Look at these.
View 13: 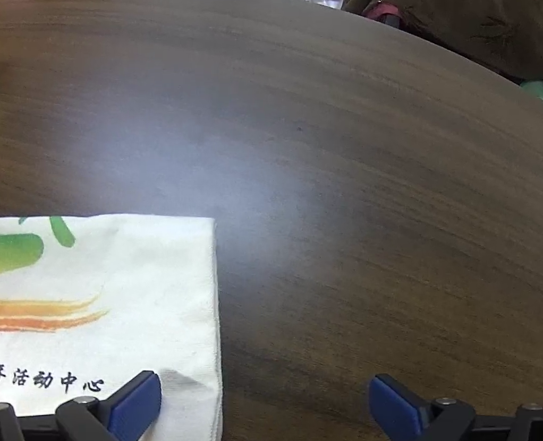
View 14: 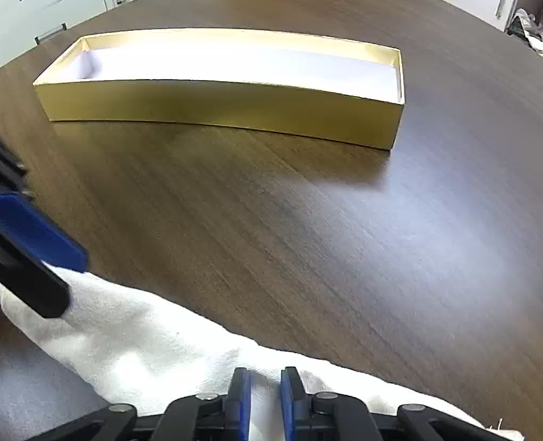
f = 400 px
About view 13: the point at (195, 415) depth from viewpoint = 139 millimetres.
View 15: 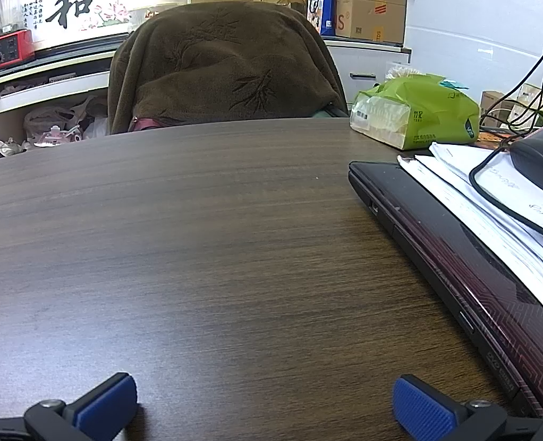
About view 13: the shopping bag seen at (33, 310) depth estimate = 156 millimetres.
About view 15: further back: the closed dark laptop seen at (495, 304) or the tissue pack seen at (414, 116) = The tissue pack.
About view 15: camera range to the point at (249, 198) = 312 millimetres.
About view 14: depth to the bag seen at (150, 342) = 166 millimetres.
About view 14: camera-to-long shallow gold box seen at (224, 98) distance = 299 millimetres.
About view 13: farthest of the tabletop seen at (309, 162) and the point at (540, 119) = The point at (540, 119).
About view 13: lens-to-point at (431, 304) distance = 206 millimetres.
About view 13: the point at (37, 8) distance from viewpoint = 412 millimetres.
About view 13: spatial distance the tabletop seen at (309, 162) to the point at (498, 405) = 189 millimetres.
